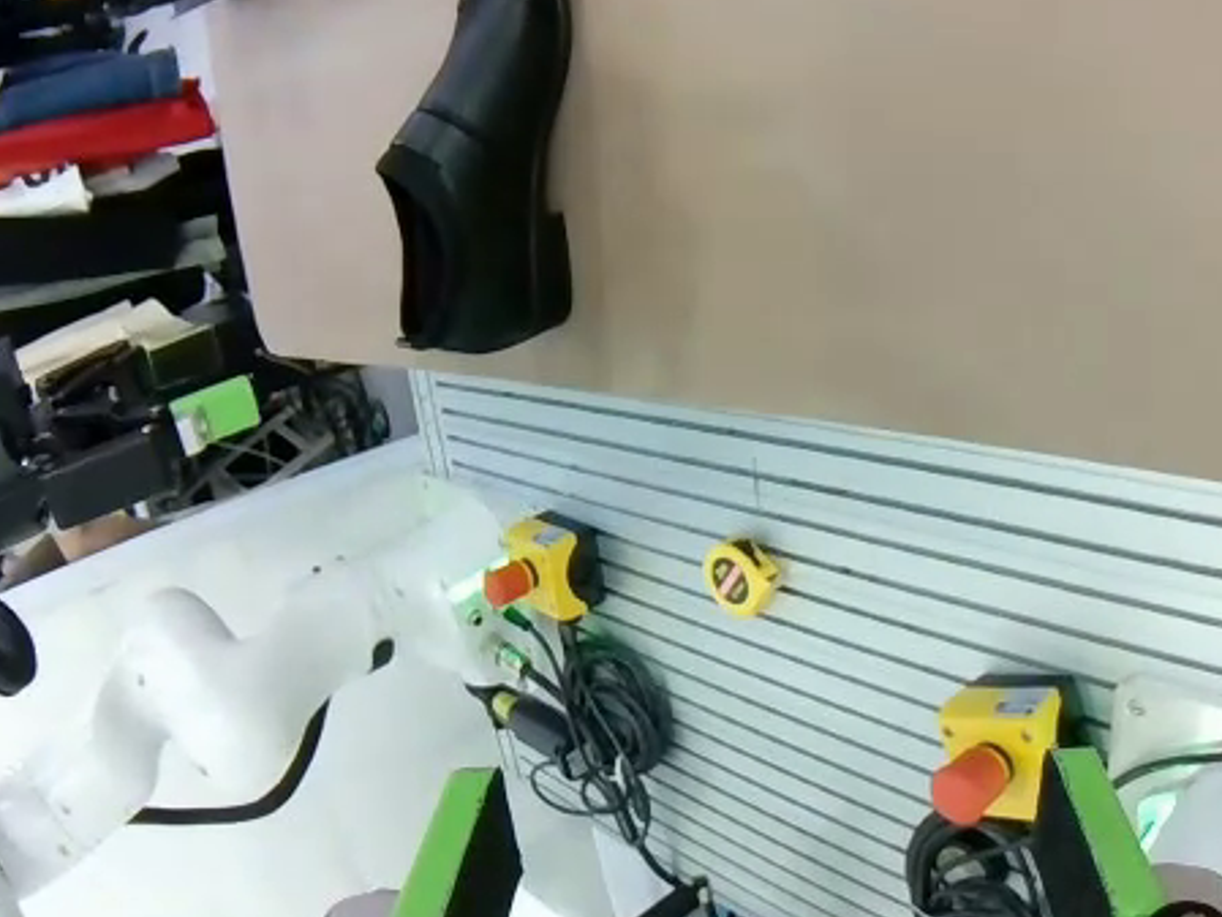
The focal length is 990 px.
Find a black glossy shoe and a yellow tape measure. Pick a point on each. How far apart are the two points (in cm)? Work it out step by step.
Black glossy shoe: at (466, 164), depth ≈ 48.7 cm
Yellow tape measure: at (744, 575), depth ≈ 75.2 cm
Offset across the image ≈ 27.4 cm
Depth offset = 75.2 − 48.7 = 26.5 cm
Total distance = √(offset across the image² + depth offset²) = √(27.4² + 26.5²) = 38.1 cm
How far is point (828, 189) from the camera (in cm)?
42.7
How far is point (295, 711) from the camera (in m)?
0.815
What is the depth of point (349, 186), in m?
0.733
